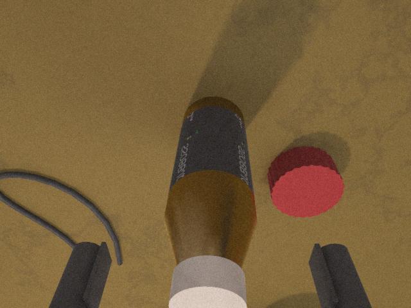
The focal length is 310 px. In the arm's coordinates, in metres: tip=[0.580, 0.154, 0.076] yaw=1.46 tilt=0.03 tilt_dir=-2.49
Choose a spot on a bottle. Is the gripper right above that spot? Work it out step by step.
Bottle: at (211, 207)
Where the gripper would land: (211, 185)
Error right in the picture: about 0.000 m
Error up in the picture: about 0.008 m, after correcting for the viewing angle (in raw pixels, the point is below the landing spot)
Picture right, in the arm's axes = (cos(yaw), sin(yaw)) = (cos(1.46), sin(1.46)) = (0.111, 0.994)
Picture up, in the arm's axes = (-sin(yaw), cos(yaw)) = (-0.994, 0.111)
Move = error right * picture right + error up * picture up = 0.000 * (0.111, 0.994) + 0.008 * (-0.994, 0.111) = (-0.008, 0.001) m
Target = tip + move = (0.580, 0.154) + (-0.008, 0.001) = (0.572, 0.155) m
Distance to move = sqrt((-0.008)^2 + 0.001^2) = 0.008 m
Lined up (within 0.02 m)? 0.008 < 0.02, so yes
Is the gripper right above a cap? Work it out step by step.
Cap: at (304, 182)
Where the gripper would land: (211, 185)
Error right in the picture: about 0.068 m
Error up in the picture: about -0.046 m
Picture right, in the arm's axes = (cos(yaw), sin(yaw)) = (cos(1.46), sin(1.46)) = (0.111, 0.994)
Picture up, in the arm's axes = (-sin(yaw), cos(yaw)) = (-0.994, 0.111)
Move = error right * picture right + error up * picture up = 0.068 * (0.111, 0.994) + (-0.046) * (-0.994, 0.111) = (0.053, 0.062) m
Target = tip + move = (0.580, 0.154) + (0.053, 0.062) = (0.633, 0.216) m
Distance to move = sqrt(0.053^2 + 0.062^2) = 0.082 m
Lined up (within 0.02 m)? 0.082 >= 0.02, so no
